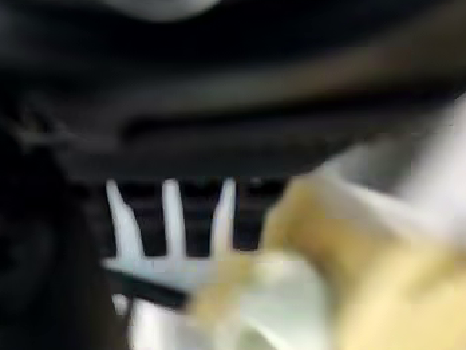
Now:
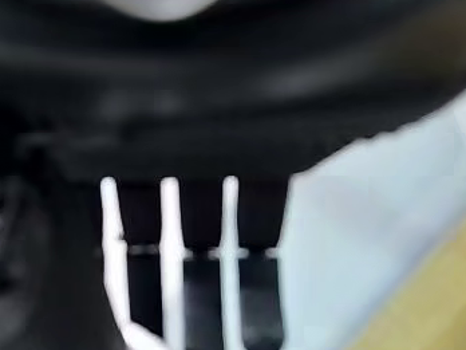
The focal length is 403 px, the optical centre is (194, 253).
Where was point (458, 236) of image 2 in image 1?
out of view
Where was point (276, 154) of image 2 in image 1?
on the gripper
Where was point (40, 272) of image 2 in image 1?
on the gripper
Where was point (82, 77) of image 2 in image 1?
on the gripper
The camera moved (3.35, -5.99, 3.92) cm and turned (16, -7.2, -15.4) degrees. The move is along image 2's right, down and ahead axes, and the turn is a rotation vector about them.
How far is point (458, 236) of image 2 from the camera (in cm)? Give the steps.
In image 1: out of view, so can't triangulate
Estimated depth ≈ 29.3 cm
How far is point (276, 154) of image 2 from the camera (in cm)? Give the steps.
In image 1: it moves with the camera, so can't triangulate
Estimated depth ≈ 6.6 cm
